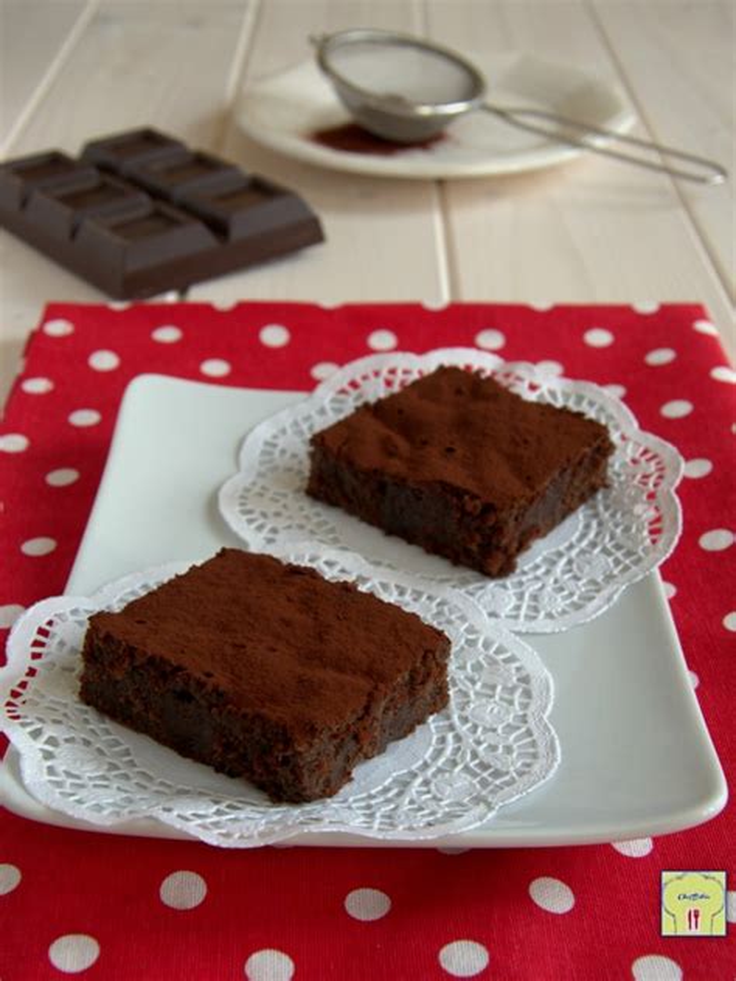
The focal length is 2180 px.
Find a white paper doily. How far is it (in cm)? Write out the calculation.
Position in the image: (545, 568)
Opposite edges: (241, 460), (679, 528)
Size in pixels = sqrt((679 - 241)^2 + (528 - 460)^2) = 443 px
True size: about 12.1 cm
Distance from the camera = focal length * true size / size in pixels = 2180 * 12.1 / 443 = 59.5 cm
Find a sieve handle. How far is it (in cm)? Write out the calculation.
Position in the image: (587, 143)
Opposite edges: (479, 106), (727, 177)
Size in pixels = sqrt((727 - 479)^2 + (177 - 106)^2) = 258 px
True size: about 9.8 cm
Distance from the camera = focal length * true size / size in pixels = 2180 * 9.8 / 258 = 82.8 cm
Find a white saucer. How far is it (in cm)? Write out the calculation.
Position in the image: (463, 140)
Opposite edges: (239, 124), (631, 115)
Size in pixels = sqrt((631 - 239)^2 + (124 - 115)^2) = 392 px
True size: about 14.8 cm
Distance from the camera = focal length * true size / size in pixels = 2180 * 14.8 / 392 = 82.3 cm
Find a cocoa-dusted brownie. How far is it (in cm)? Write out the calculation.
Position in the image: (267, 672)
Opposite edges: (84, 654), (444, 691)
Size in pixels = sqrt((444 - 84)^2 + (691 - 654)^2) = 362 px
True size: about 8.6 cm
Distance from the camera = focal length * true size / size in pixels = 2180 * 8.6 / 362 = 51.8 cm
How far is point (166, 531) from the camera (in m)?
0.584
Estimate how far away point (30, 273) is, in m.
0.730
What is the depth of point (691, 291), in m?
0.736
